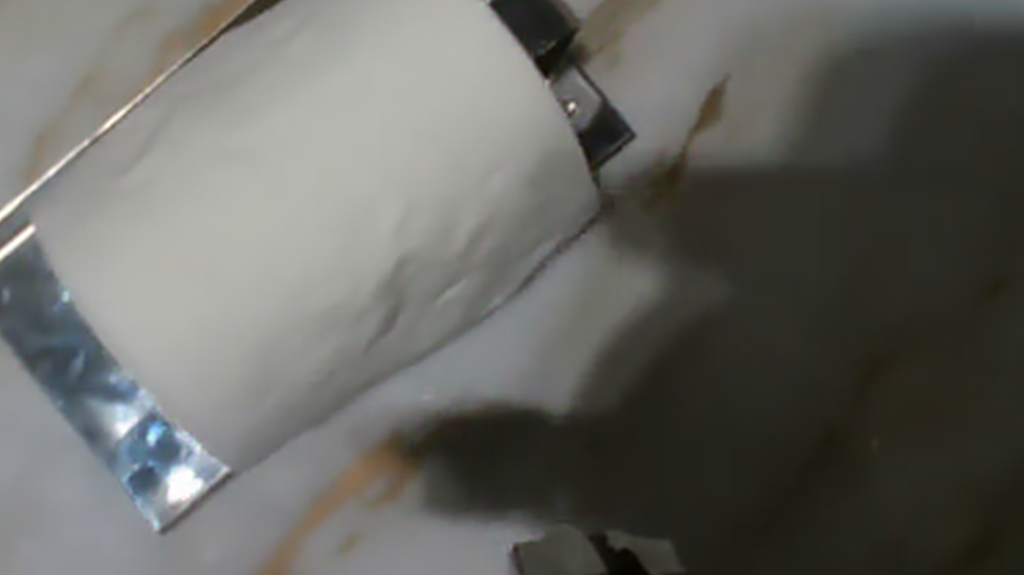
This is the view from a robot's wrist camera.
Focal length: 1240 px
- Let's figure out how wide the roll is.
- 106 mm
